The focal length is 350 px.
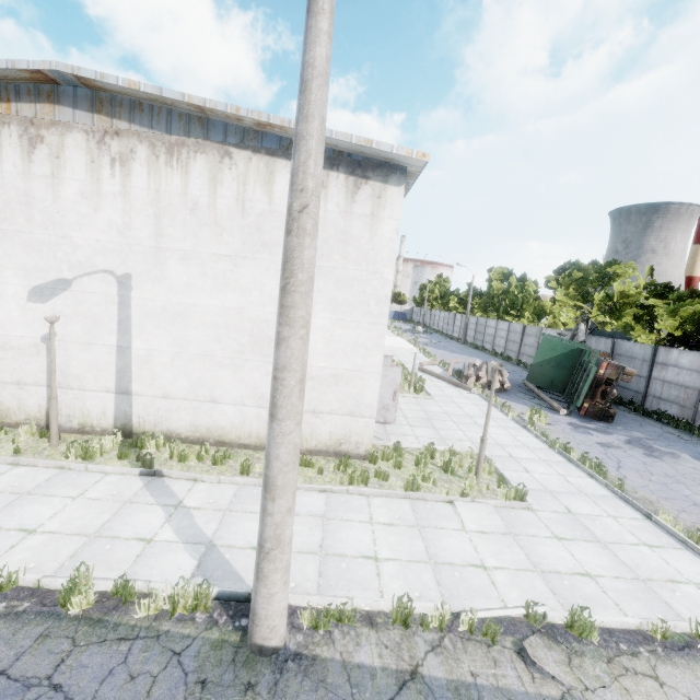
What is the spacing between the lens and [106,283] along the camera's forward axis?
9125 mm

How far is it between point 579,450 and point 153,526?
1355 centimetres

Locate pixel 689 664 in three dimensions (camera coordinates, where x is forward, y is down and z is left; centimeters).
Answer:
(496, 446, -482)

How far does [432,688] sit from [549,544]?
4.33 meters

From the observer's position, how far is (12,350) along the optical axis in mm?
9328

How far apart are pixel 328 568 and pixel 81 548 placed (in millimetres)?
4121

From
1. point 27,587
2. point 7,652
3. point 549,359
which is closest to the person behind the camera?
point 7,652

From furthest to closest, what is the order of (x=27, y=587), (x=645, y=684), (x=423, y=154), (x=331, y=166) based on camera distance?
(x=331, y=166)
(x=423, y=154)
(x=27, y=587)
(x=645, y=684)

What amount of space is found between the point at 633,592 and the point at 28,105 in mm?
16477

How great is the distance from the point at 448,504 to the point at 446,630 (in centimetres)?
339

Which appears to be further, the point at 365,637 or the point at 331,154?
the point at 331,154

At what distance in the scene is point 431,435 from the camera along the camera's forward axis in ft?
41.1

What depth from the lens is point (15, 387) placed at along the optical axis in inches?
373

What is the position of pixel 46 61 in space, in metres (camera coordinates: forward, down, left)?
(7.77, -6.40, 6.74)

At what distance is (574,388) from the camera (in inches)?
714

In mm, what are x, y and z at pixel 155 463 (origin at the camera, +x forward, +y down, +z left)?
(8688, 2810, 4819)

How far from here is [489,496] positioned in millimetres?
8898

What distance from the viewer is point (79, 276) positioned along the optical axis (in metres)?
9.08

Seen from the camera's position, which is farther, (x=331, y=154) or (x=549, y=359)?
(x=549, y=359)

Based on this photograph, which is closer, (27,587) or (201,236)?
(27,587)

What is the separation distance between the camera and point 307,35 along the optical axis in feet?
11.4

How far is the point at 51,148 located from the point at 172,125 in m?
3.01

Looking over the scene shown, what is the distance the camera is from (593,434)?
14.7m
